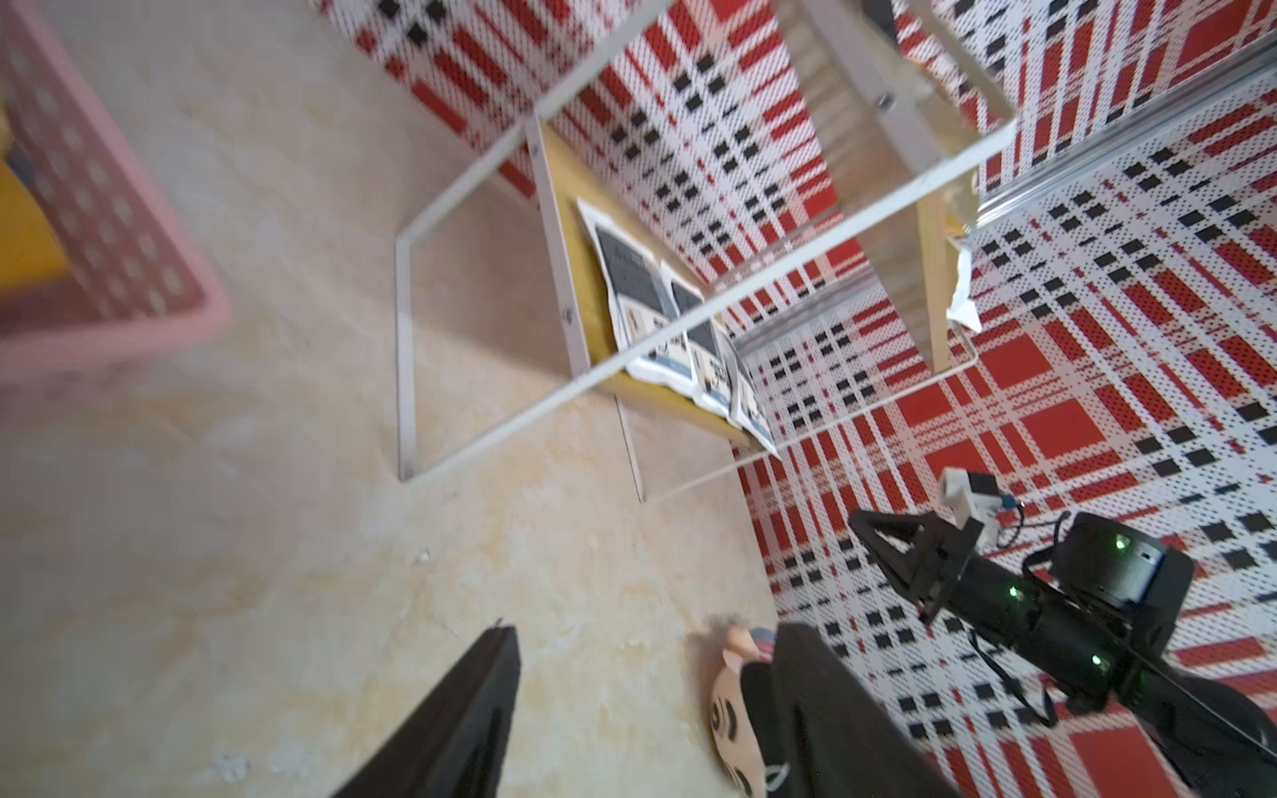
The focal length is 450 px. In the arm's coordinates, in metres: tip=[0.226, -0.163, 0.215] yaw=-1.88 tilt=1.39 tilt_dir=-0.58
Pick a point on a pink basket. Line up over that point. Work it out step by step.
Pink basket: pixel (140, 303)
Where the gripper would land: (211, 756)
Gap right in the picture ≈ -0.117 m
Gap up in the picture ≈ 0.127 m
Picture right, in the arm's axes = (cos(yaw), sin(yaw)) = (cos(-1.88), sin(-1.88)) = (-0.304, -0.953)
Picture up, in the arm's axes = (-sin(yaw), cos(yaw)) = (0.953, -0.304)
Move = gap right × picture right + gap up × picture up = -0.117 × (-0.304, -0.953) + 0.127 × (0.953, -0.304) = (0.157, 0.073) m
New position = tip + move = (0.226, -0.163) + (0.157, 0.073) = (0.383, -0.090) m
Distance to move = √(0.157² + 0.073²) = 0.173 m
Already lined up (within 0.02 m)? 0.173 ≥ 0.02, so no
